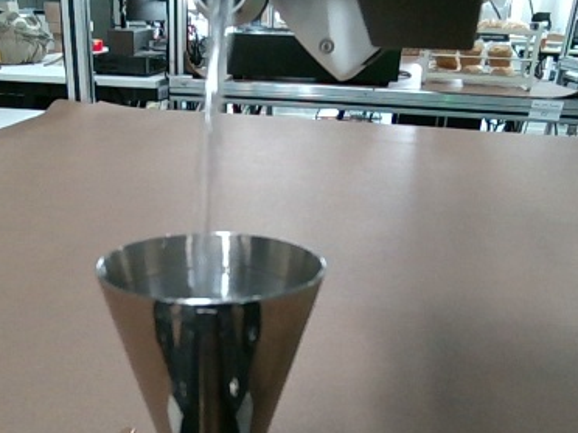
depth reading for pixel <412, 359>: 34.7 centimeters.
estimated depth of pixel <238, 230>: 53.8 centimeters.
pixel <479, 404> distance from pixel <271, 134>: 72.2 centimeters.
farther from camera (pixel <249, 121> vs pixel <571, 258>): Pixel <249, 121>.
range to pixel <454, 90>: 173.9 centimeters.
